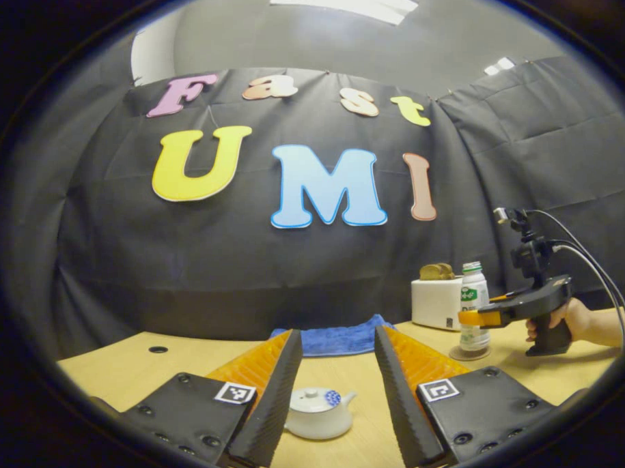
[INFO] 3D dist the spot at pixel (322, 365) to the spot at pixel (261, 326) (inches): 9.6
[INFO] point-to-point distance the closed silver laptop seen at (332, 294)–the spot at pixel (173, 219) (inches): closed silver laptop not visible
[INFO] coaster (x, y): (468, 355)
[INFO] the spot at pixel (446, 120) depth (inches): 34.8
